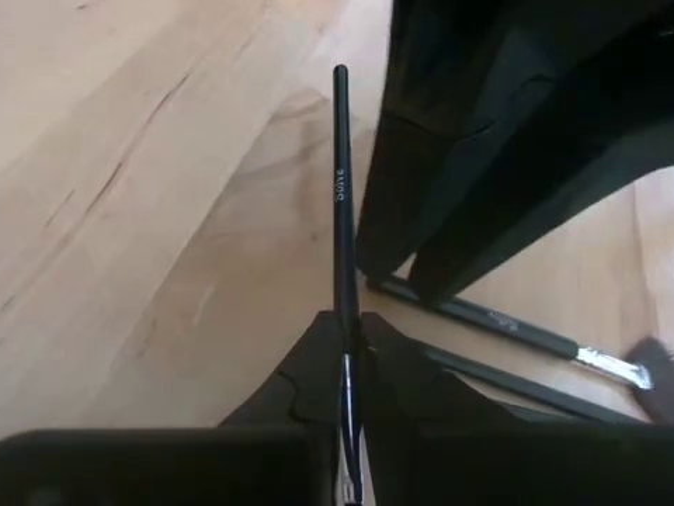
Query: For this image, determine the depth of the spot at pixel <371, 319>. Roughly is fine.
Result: 102 mm
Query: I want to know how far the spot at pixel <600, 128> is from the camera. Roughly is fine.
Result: 90 mm
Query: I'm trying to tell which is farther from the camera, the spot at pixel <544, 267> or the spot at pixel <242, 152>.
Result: the spot at pixel <544, 267>
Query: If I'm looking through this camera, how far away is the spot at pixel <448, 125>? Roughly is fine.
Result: 90 mm
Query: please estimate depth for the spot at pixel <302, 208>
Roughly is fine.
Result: 144 mm
